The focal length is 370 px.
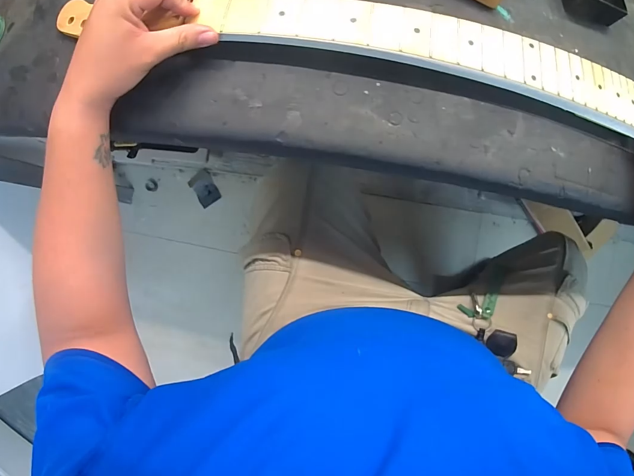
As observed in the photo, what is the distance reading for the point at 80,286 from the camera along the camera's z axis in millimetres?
264

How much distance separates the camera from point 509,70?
0.27 metres

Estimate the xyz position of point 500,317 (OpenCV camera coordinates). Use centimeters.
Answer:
(27.4, 12.0, 49.6)

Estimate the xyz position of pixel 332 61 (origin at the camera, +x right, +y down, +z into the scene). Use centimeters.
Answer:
(1.2, -15.5, 29.8)

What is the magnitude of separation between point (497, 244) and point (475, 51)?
2.900 ft

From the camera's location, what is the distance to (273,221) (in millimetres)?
517

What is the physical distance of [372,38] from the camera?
271mm

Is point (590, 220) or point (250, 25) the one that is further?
point (590, 220)

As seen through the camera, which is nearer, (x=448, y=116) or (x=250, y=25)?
(x=250, y=25)

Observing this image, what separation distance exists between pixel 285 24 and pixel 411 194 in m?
0.76

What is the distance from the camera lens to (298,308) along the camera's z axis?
49.6 centimetres

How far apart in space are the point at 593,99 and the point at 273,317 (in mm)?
474

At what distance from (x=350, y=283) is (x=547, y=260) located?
340 mm

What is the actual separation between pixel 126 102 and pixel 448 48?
0.997 feet

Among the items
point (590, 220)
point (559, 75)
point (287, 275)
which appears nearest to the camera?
point (559, 75)

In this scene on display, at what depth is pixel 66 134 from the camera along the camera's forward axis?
0.24 metres

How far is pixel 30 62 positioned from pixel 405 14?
0.44m

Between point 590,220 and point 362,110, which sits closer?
point 362,110

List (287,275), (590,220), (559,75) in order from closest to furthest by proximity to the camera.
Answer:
(559,75) < (287,275) < (590,220)

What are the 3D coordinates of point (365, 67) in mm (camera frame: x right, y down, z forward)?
(42, -150, 299)

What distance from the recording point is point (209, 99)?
0.998ft

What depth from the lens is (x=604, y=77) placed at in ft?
0.85

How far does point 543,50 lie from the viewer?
26.3 cm
